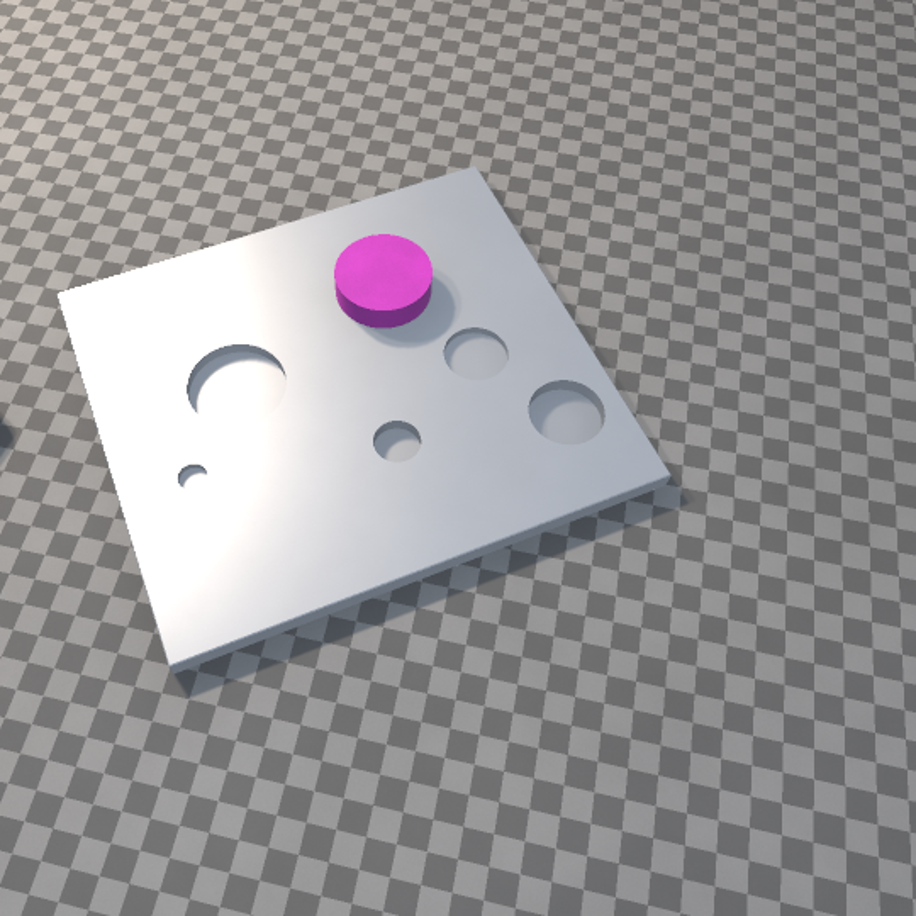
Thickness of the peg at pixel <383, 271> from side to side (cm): 4.5 centimeters
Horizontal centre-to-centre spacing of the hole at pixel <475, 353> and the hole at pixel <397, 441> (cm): 5.8 centimeters
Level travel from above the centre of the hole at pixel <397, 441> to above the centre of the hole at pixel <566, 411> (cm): 7.6 centimeters
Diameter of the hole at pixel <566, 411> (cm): 3.3 centimeters
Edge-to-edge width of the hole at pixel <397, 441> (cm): 2.1 centimeters
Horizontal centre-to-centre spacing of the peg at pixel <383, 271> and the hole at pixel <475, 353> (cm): 5.6 centimeters
